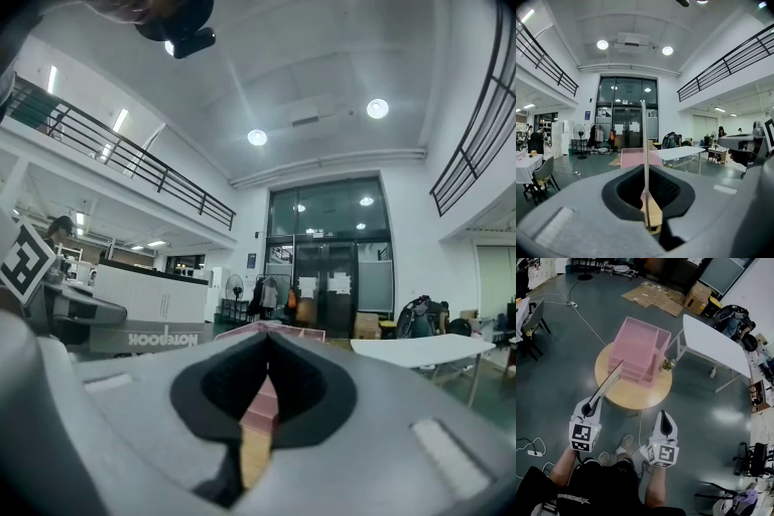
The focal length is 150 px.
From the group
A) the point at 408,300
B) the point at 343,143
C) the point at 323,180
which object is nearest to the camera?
the point at 408,300

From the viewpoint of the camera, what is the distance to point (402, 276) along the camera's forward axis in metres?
2.526

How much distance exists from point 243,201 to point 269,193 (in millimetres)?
964

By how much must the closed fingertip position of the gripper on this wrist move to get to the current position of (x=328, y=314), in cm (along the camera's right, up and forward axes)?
(172.2, -137.4, 330.0)

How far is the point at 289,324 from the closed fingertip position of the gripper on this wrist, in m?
4.185

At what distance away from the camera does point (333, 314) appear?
334.2 cm

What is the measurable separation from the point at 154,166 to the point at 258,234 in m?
3.276

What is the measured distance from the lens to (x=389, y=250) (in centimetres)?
299.6

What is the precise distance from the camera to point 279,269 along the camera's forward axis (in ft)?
14.145

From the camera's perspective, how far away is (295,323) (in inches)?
147.39

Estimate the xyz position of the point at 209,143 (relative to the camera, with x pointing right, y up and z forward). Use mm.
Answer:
(-1470, 3310, 3722)

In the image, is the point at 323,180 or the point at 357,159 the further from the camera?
the point at 323,180

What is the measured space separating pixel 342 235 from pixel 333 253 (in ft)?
1.770

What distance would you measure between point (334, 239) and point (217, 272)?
359.1cm

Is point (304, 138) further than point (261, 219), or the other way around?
point (261, 219)

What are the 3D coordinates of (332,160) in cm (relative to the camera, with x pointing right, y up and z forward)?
(205.0, 276.1, 354.5)

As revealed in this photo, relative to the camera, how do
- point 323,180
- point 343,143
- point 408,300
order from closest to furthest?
point 408,300 → point 343,143 → point 323,180

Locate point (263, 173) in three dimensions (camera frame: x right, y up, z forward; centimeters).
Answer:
(14.6, 269.3, 441.7)

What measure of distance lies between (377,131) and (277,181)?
3235mm

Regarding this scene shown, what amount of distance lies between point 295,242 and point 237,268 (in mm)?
1940

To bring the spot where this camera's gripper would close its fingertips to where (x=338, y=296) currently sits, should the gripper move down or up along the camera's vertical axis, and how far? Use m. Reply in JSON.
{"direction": "down", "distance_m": 0.914}

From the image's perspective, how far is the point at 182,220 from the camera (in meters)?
3.406

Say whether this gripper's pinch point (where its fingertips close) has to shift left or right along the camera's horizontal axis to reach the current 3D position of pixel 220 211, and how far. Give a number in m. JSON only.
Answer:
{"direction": "left", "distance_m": 1.134}

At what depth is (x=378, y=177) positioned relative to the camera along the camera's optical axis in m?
3.330

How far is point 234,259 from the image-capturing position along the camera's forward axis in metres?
4.816

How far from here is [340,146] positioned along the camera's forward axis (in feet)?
10.641
